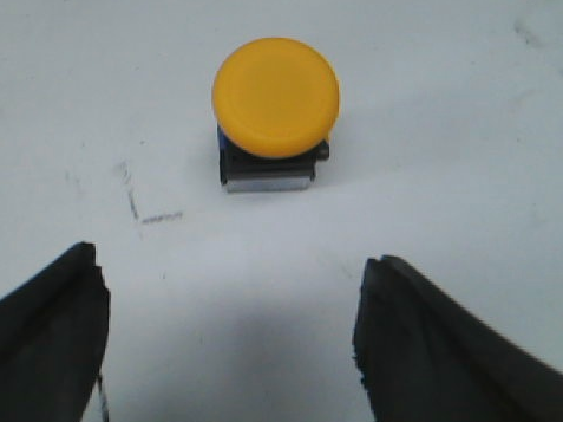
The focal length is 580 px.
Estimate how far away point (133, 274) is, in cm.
22.5
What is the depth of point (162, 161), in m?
0.238
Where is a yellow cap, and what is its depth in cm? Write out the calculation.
Pixel: (275, 95)
Edge pixels: (213, 98), (338, 98)
Span in the image = 338 - 213 = 125 px
Actual span: about 3.7 cm
Distance = focal length * actual span / span in the image = 580 * 3.7 / 125 = 17.2 cm
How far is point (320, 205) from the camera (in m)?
0.234
